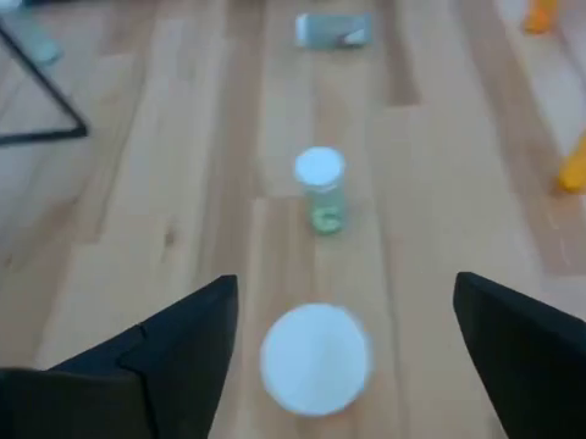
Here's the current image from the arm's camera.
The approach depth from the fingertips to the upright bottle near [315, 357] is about 4cm.
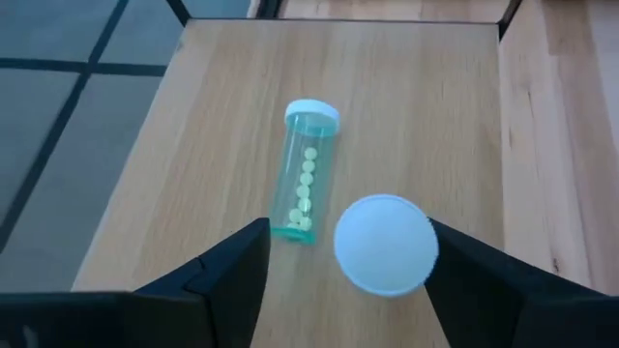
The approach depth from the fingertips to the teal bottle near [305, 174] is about 4cm.
